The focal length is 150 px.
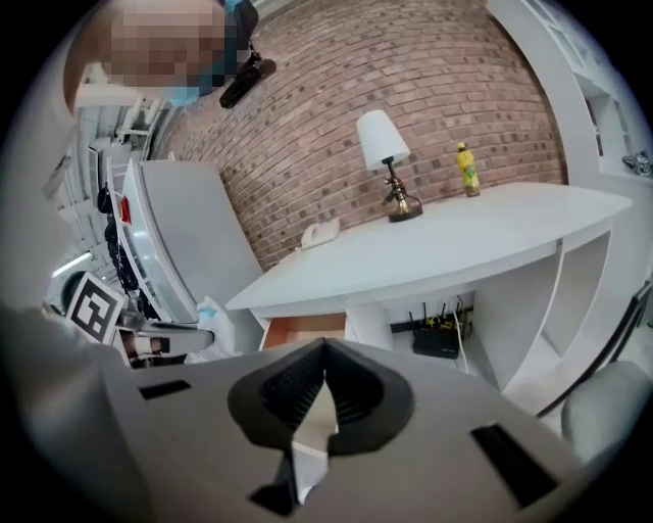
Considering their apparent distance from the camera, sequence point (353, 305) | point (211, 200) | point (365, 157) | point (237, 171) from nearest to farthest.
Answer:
point (353, 305), point (365, 157), point (211, 200), point (237, 171)

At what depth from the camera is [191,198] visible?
0.619m

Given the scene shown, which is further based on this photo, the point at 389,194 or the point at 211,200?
the point at 211,200

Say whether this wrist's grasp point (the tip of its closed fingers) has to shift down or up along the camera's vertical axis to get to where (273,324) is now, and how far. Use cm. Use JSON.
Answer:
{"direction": "down", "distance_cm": 15.5}

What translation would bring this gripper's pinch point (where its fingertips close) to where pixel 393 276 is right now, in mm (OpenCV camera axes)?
(100, -35, 103)

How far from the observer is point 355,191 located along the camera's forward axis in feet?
2.350

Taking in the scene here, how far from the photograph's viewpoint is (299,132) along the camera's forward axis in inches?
25.71

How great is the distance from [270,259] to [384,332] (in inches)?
33.10

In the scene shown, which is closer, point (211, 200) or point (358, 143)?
point (358, 143)

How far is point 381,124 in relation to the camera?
37.3 cm

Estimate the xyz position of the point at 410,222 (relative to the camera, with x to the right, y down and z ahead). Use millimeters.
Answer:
(260, -131, 442)

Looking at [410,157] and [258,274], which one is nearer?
[410,157]

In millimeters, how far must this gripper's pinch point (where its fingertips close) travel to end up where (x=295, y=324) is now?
449

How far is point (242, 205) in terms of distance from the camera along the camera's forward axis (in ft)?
3.039

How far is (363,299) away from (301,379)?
25.6 cm

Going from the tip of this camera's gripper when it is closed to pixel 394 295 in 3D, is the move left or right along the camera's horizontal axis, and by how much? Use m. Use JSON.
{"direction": "right", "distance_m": 0.139}

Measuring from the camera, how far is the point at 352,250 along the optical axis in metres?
0.403

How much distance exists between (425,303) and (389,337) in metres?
0.282

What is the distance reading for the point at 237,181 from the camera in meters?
0.862

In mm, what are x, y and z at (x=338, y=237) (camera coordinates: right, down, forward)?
(45, -116, 673)

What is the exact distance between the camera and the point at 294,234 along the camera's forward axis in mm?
909

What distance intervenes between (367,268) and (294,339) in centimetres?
40.9

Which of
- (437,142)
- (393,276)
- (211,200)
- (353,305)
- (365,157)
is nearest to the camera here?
(393,276)

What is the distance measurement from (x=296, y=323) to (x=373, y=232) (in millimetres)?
411

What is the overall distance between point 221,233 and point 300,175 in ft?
1.811

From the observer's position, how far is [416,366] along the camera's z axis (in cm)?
6.3

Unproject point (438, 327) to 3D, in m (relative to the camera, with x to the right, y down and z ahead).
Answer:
(0.657, 0.381, 0.766)
